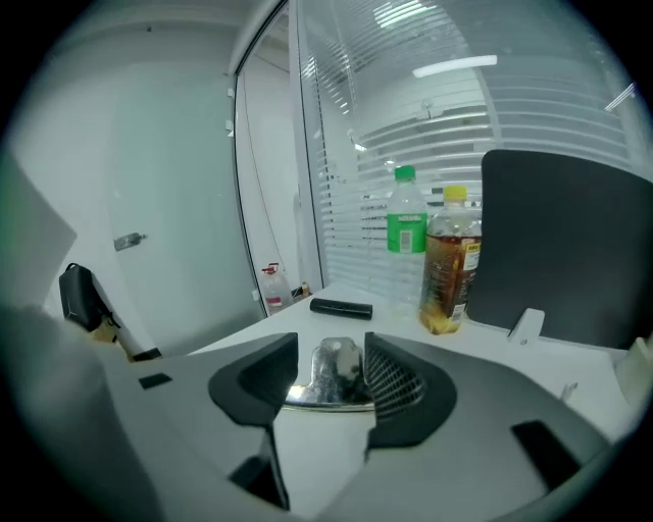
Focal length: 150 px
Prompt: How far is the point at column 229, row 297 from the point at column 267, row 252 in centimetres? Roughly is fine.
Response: 59 cm

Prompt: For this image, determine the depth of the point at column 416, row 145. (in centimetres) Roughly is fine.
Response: 22 cm

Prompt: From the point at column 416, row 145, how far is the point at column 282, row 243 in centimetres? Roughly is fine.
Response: 157 cm

